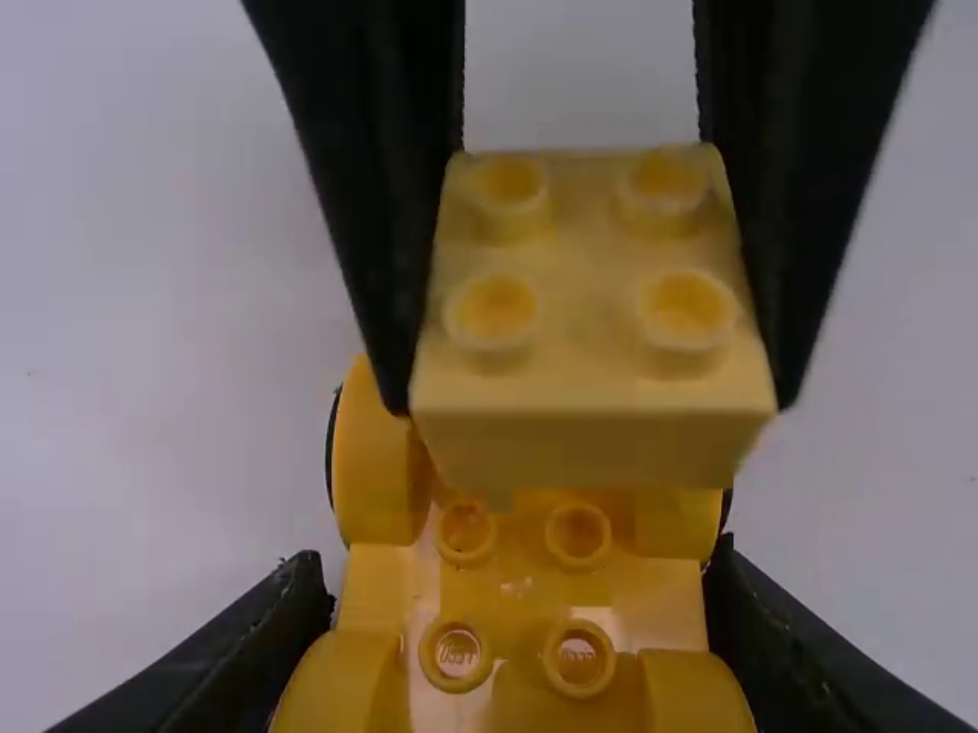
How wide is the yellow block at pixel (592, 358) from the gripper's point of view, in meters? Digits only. 0.033
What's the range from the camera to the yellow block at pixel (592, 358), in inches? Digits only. 2.2
